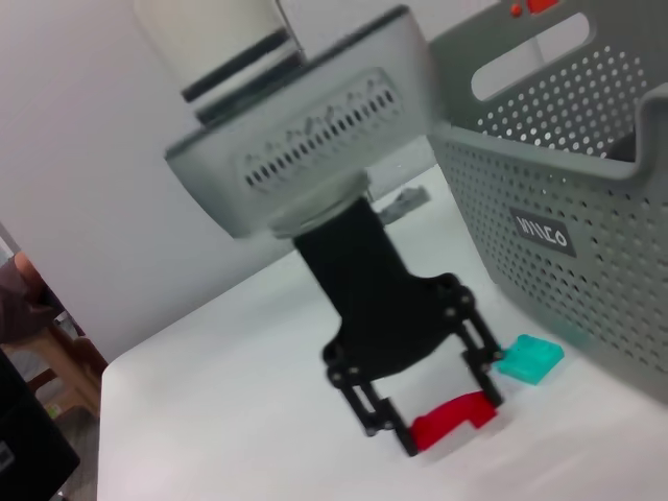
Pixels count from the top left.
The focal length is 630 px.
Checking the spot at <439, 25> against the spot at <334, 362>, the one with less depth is the spot at <334, 362>.
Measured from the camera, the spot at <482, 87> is 79.1 cm away.
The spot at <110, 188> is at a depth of 70.4 cm.
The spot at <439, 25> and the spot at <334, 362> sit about 53.8 cm from each other.
